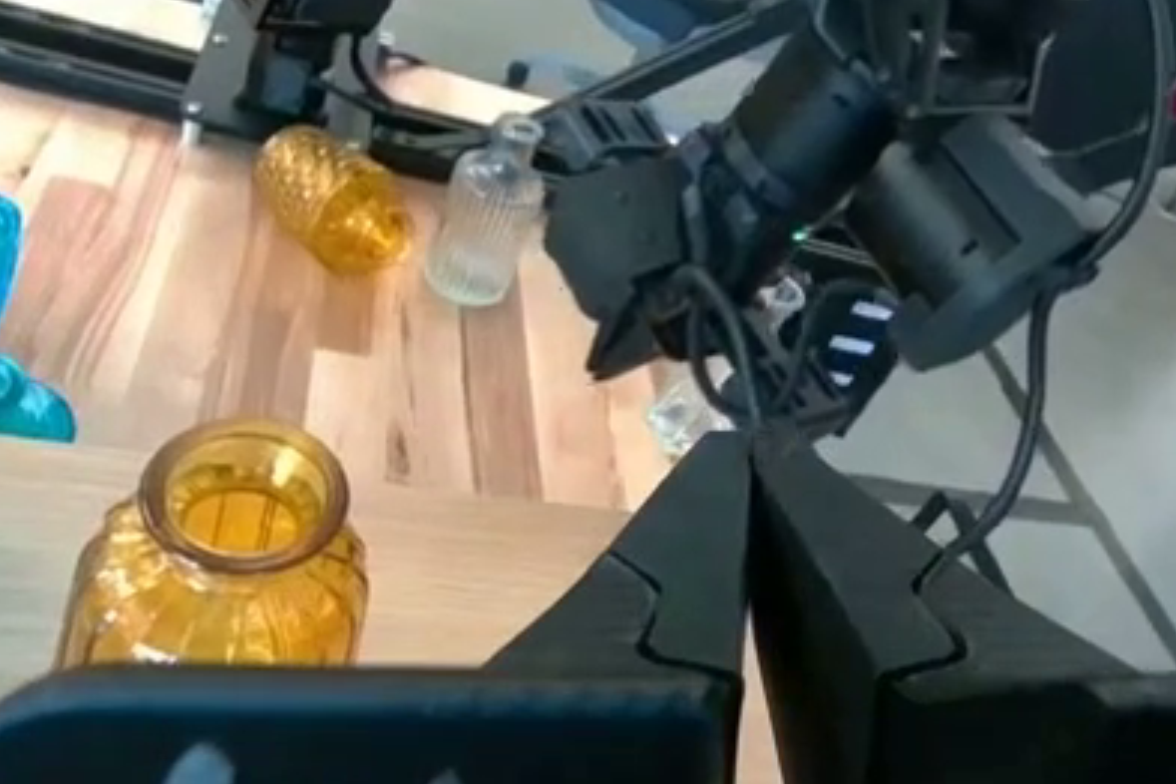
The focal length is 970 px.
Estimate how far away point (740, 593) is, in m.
0.068
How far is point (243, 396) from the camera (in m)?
0.522
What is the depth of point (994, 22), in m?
0.319
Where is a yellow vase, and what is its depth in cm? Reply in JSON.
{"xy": [330, 190], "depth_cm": 60.8}
